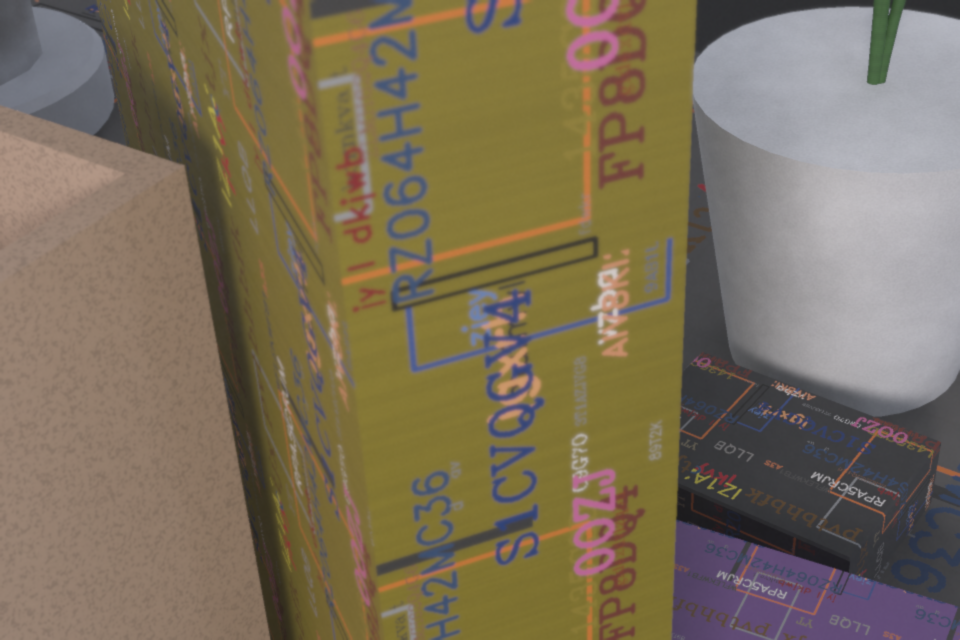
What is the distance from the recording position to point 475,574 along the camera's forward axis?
0.24 metres

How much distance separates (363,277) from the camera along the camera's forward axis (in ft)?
0.67

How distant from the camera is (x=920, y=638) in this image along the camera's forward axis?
0.39 metres

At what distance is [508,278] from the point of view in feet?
0.70

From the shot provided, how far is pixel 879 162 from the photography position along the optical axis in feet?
1.54

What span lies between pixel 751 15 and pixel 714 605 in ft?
7.60

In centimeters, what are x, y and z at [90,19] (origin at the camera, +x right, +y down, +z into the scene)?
(-22.0, -17.0, 85.8)

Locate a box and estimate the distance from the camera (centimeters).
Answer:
[797, 469], 47.9 centimeters

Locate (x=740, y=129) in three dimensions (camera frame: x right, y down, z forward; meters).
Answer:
(0.084, -0.061, 0.490)

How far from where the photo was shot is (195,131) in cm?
29.6

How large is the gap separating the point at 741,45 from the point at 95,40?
0.36 metres

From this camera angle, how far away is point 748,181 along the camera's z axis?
0.49 meters

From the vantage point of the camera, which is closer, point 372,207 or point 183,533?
point 372,207

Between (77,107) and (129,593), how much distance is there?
477 millimetres

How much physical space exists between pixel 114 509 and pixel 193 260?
0.155ft

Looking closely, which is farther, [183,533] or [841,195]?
[841,195]

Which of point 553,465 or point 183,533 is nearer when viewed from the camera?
point 553,465

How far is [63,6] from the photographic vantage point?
0.88 metres
